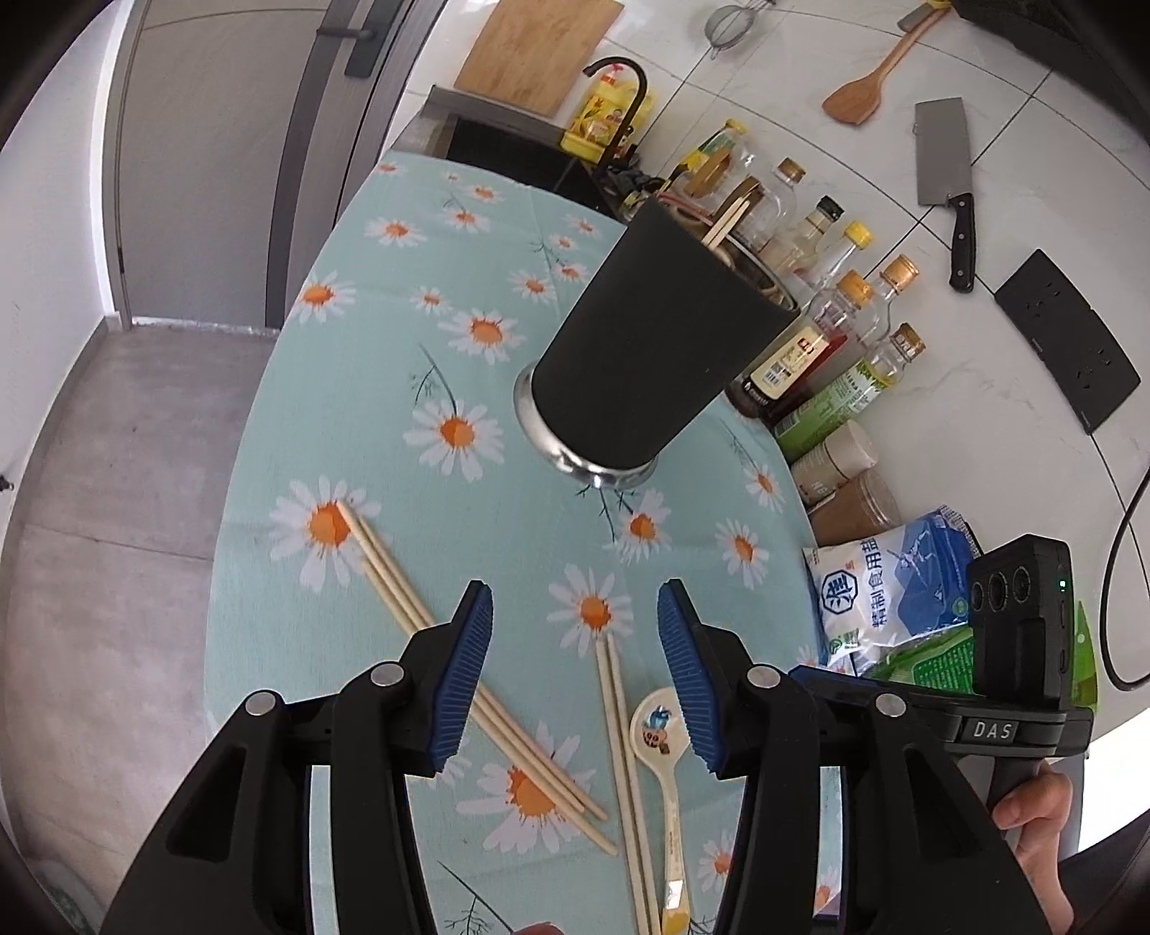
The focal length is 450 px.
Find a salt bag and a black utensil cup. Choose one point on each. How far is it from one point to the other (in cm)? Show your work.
Salt bag: at (892, 590), depth ≈ 31.4 cm
Black utensil cup: at (647, 353), depth ≈ 22.2 cm
Offset in the image plane ≈ 29.2 cm
Depth offset = 31.4 - 22.2 = 9.2 cm
Total distance = √(offset in the image plane² + depth offset²) = √(29.2² + 9.2²) = 30.6 cm
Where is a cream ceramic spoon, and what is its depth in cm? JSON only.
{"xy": [662, 749], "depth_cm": 20.7}
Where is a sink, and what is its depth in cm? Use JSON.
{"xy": [518, 152], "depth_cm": 80.4}
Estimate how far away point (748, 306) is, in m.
0.190
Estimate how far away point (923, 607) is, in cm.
28.7
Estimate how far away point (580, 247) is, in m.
0.504
